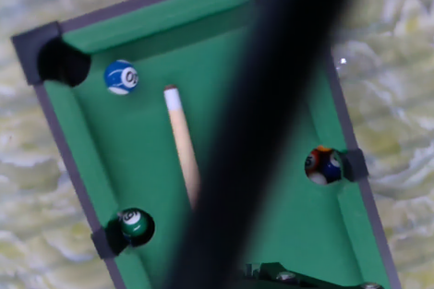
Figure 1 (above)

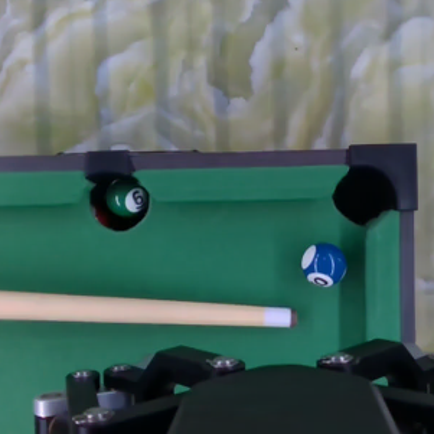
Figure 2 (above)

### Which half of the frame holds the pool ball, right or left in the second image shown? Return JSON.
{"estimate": "right"}

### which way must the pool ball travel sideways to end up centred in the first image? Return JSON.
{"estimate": "right"}

